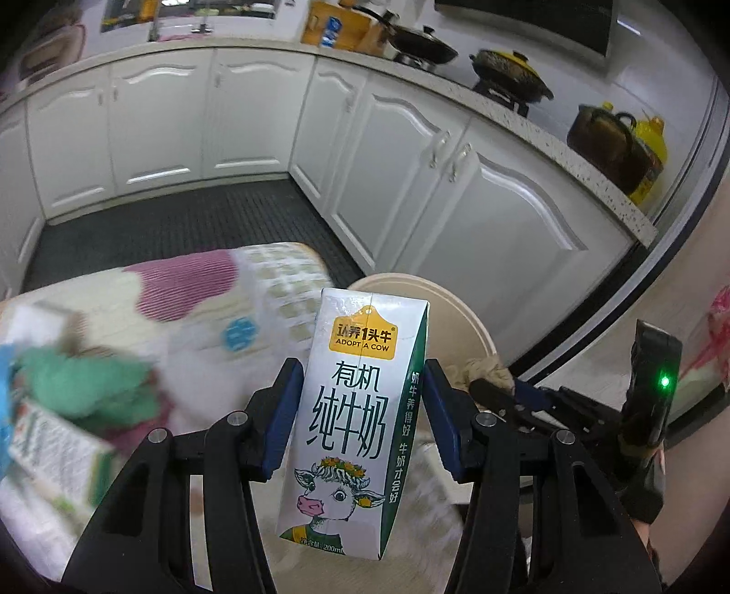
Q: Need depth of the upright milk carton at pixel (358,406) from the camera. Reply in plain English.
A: The upright milk carton at pixel (358,406) lies at roughly 0.105 metres from the camera.
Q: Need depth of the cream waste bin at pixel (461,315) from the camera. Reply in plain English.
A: The cream waste bin at pixel (461,315) lies at roughly 0.452 metres from the camera.
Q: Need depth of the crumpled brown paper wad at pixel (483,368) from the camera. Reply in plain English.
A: The crumpled brown paper wad at pixel (483,368) lies at roughly 0.196 metres from the camera.
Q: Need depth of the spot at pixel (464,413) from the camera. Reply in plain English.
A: The spot at pixel (464,413) lies at roughly 0.083 metres from the camera.
